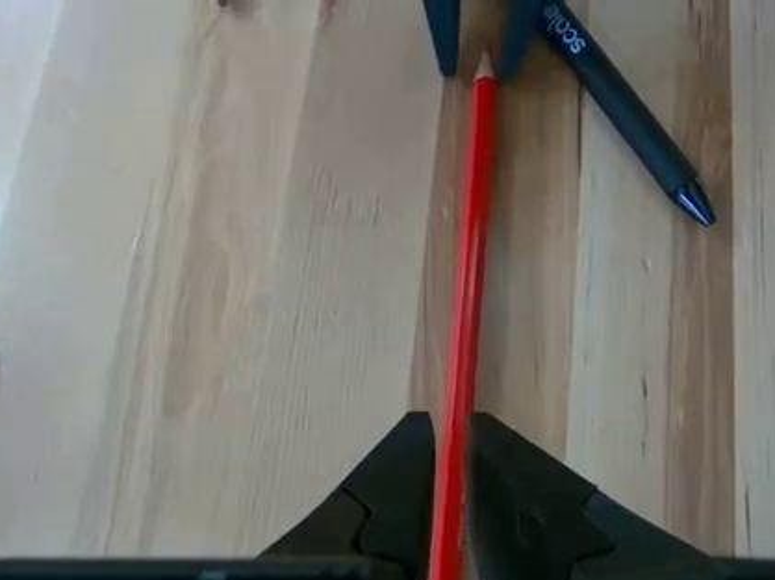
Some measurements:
Which would a vertical shutter slit moving right-to-left across the frame expose last, the red pencil at (x=458, y=353) or the black pen at (x=633, y=113)? Answer: the red pencil
Pulling a blind down over this picture from the top, which disappears first: the red pencil at (x=458, y=353) or the black pen at (x=633, y=113)? Answer: the black pen
Suppose this picture is shown in a mirrored, selfie-style preview. Does the red pencil at (x=458, y=353) appear on the left or right side of the black pen at (x=633, y=113)? Answer: right
If this photo were flipped upside down, would the red pencil at (x=458, y=353) appear above the black pen at (x=633, y=113)? Answer: yes
